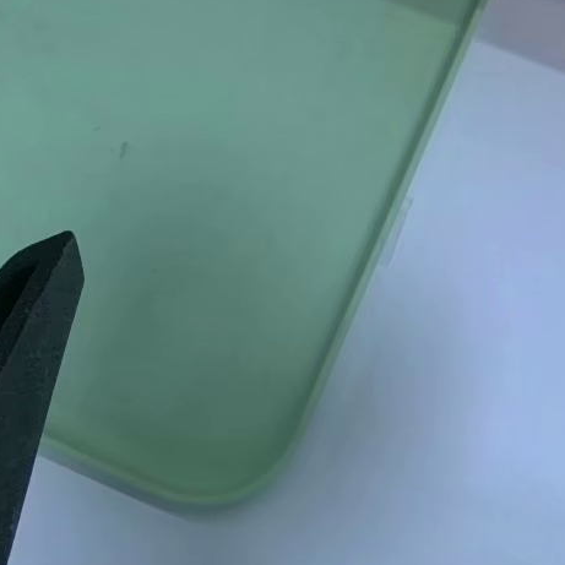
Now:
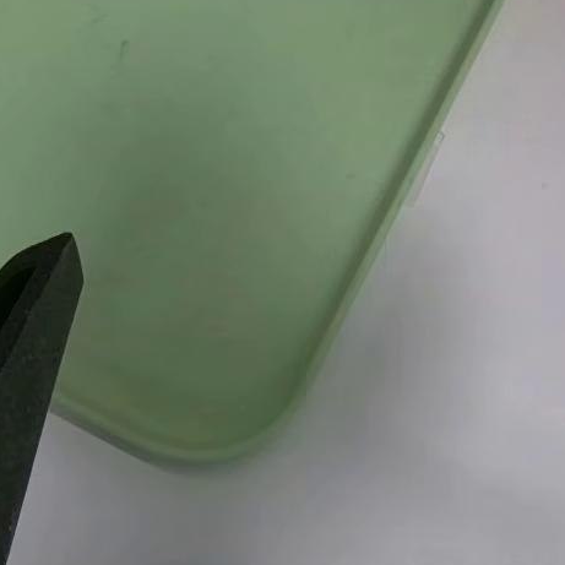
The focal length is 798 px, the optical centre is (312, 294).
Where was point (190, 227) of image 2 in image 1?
[190, 299]
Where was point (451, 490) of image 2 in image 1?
[439, 518]
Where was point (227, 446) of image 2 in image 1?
[234, 492]
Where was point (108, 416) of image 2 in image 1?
[126, 472]
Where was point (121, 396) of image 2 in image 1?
[137, 453]
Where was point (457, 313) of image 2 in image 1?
[433, 357]
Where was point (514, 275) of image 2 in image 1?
[482, 319]
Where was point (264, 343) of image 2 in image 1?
[261, 397]
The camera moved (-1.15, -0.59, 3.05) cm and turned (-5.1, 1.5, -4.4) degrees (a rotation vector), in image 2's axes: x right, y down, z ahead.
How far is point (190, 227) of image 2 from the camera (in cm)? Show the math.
In image 1: (190, 299)
Lens distortion: small
Corrected for the turn = (190, 299) rotated by (5.1, -1.5, 4.4) degrees = (171, 217)
Shift in x = 171 - 190 = -19 px
Pixels from centre = 171 - 312 = -141 px
Depth = (focal length * move right - pixels from centre * move ahead) / shift = (798 * (-1.15) - (-141) * 3.05) / (-19) = (-917.7 - (-430.05)) / (-19) = -487.65 / (-19) = 25.7 cm
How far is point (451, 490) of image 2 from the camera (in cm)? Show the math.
In image 1: (439, 518)
Lens distortion: small
Corrected for the turn = (439, 518) rotated by (5.1, -1.5, 4.4) degrees = (401, 450)
Shift in x = 401 - 451 = -50 px
Pixels from centre = 401 - 312 = 89 px
Depth = (focal length * move right - pixels from centre * move ahead) / shift = (798 * (-1.15) - 89 * 3.05) / (-50) = (-917.7 - 271.45) / (-50) = -1189.15 / (-50) = 23.8 cm
